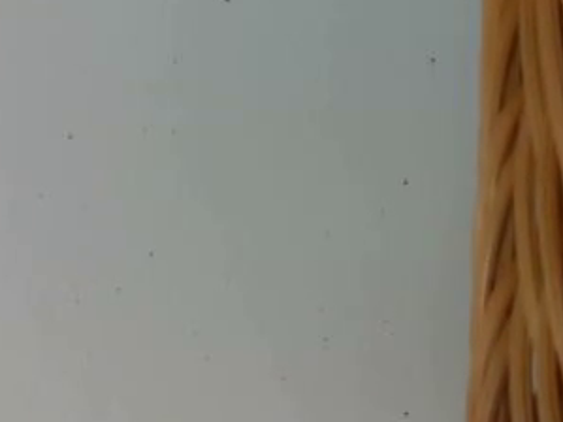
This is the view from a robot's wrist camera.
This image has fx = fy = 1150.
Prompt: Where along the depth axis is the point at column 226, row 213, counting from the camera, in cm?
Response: ~25.6 cm

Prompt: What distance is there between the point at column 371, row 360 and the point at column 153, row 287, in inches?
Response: ~2.1 in

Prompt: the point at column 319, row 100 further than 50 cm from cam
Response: no

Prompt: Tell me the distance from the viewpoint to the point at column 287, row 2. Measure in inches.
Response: ~10.7 in

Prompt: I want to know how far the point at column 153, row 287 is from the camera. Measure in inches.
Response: ~9.7 in

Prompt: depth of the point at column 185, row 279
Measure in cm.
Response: ~25.0 cm

